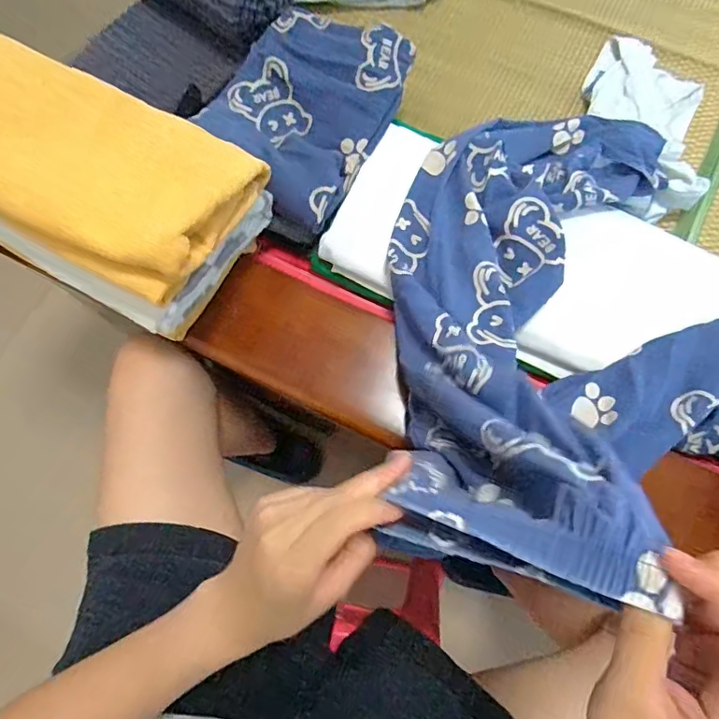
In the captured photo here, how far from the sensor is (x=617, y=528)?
22.9cm

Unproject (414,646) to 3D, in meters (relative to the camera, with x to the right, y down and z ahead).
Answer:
(0.048, 0.249, 0.459)

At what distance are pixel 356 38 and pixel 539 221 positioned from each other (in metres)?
0.29

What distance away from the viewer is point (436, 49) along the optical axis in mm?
732

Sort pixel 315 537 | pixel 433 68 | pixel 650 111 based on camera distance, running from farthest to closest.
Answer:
pixel 433 68
pixel 650 111
pixel 315 537

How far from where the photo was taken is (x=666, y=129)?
0.63 metres

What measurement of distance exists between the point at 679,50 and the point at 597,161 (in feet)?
0.86

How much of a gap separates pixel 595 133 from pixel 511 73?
0.22 metres

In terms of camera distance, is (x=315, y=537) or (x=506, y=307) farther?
(x=506, y=307)

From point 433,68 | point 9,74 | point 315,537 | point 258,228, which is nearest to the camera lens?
point 315,537

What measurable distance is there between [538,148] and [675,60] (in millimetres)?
264

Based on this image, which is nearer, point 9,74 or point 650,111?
point 9,74

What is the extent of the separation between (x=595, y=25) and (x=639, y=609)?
76.5 centimetres

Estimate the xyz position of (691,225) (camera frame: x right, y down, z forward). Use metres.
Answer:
(0.383, -0.154, 0.604)

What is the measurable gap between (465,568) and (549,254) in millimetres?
530

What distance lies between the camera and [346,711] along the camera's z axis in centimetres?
42.4

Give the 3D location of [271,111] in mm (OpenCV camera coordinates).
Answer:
(-100, -281, 597)

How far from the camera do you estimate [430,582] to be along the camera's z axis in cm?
82.5

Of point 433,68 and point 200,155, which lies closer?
point 200,155

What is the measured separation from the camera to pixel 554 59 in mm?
723

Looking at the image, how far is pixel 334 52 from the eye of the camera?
575 mm

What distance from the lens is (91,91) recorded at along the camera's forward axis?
44.3 cm

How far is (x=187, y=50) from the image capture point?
0.66 meters
